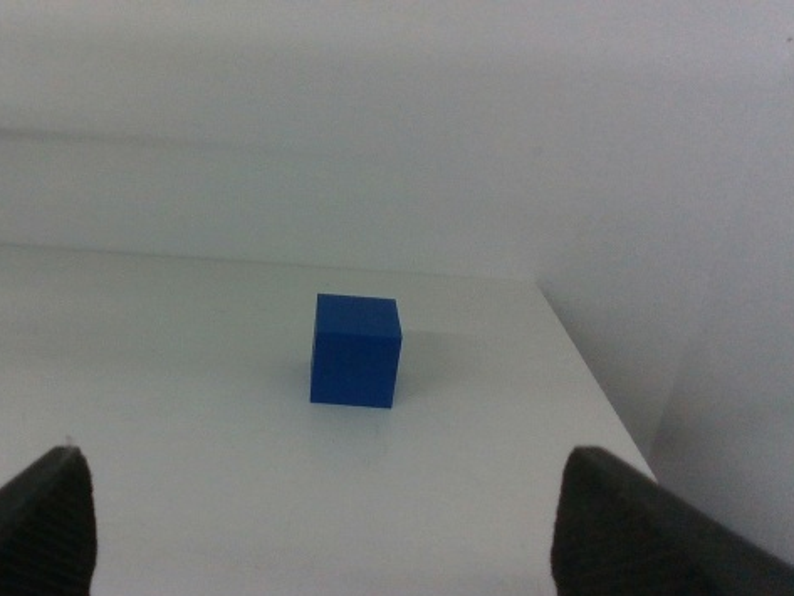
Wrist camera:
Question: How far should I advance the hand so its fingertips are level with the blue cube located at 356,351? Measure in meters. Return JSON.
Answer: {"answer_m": 0.304}

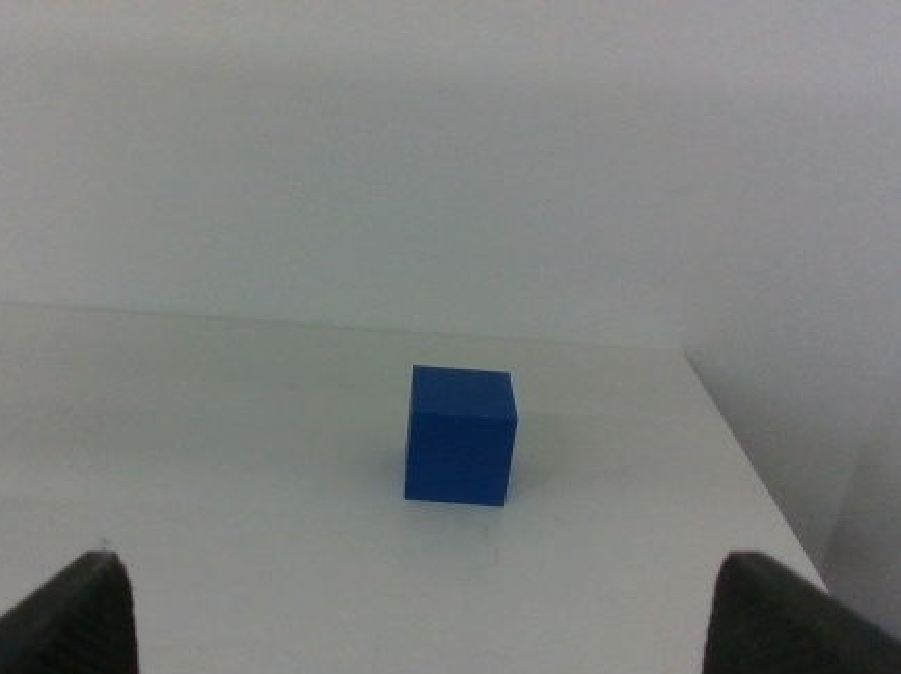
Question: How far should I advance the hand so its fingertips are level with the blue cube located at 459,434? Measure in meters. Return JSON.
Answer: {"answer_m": 0.304}

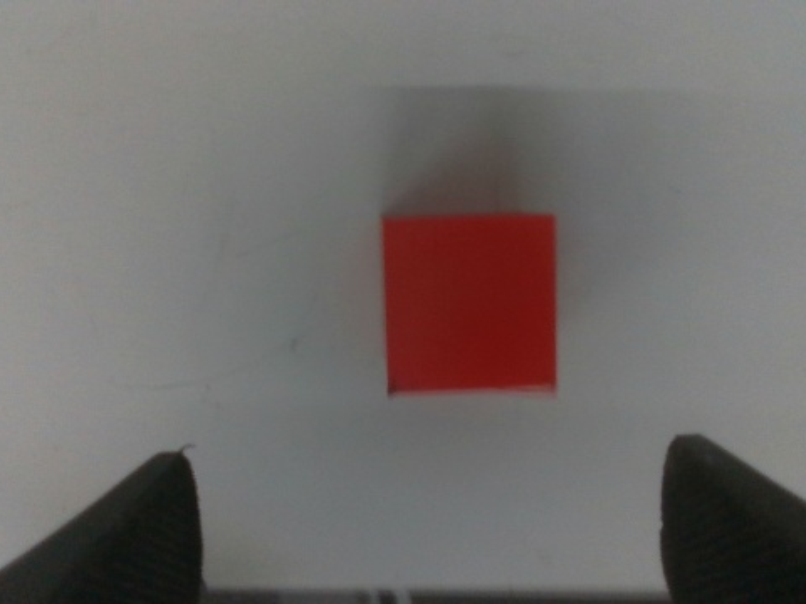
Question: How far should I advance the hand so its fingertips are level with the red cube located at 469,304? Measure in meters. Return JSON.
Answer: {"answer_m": 0.088}

